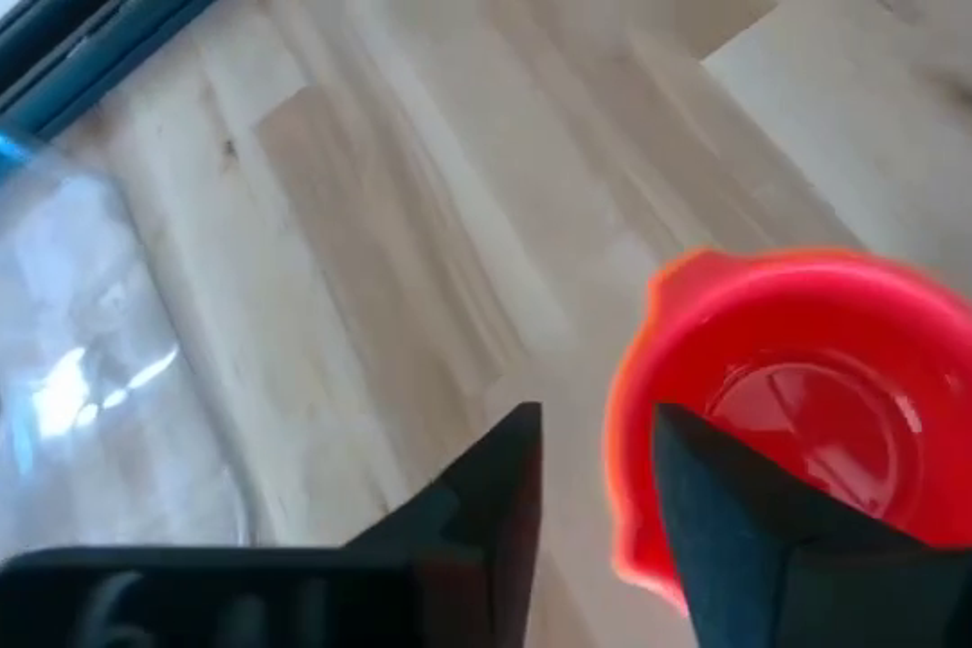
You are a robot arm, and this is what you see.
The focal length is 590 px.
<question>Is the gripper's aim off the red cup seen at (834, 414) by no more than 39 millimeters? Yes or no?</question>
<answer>No</answer>
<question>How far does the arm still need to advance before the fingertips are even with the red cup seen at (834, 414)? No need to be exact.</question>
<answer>4 centimeters</answer>
